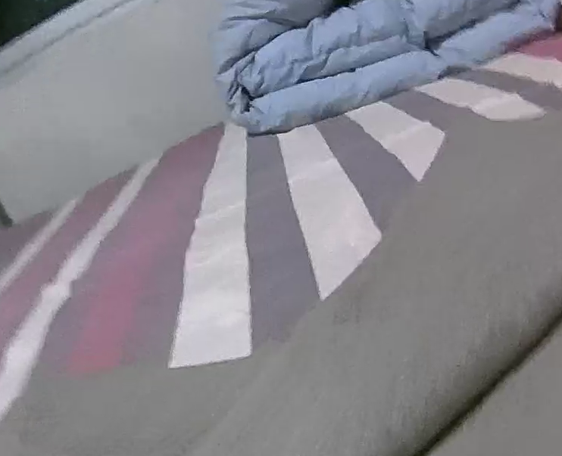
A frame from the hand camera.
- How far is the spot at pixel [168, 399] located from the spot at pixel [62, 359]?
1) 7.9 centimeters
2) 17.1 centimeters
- 2)
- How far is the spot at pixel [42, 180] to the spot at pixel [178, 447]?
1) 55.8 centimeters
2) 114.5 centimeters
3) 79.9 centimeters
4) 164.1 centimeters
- 4)
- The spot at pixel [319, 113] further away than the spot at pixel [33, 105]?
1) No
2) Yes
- 1)
